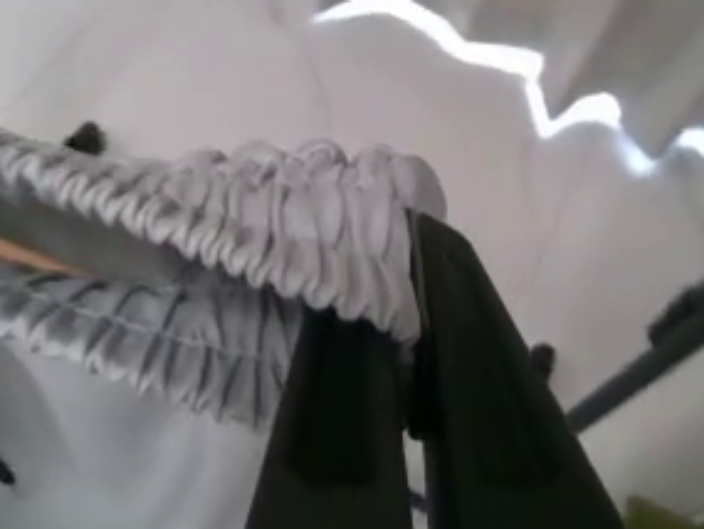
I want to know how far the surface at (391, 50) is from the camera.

1.33 meters

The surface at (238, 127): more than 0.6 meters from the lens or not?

Yes

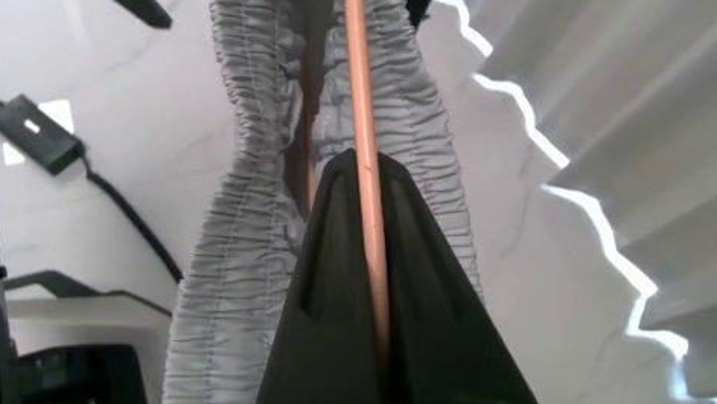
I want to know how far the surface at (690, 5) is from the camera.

1.04 meters

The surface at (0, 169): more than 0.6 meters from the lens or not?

Yes

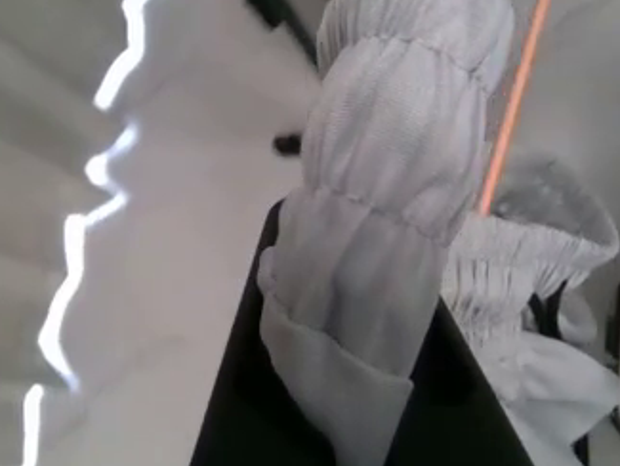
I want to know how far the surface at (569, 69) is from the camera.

1.14 meters

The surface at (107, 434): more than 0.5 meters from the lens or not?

Yes

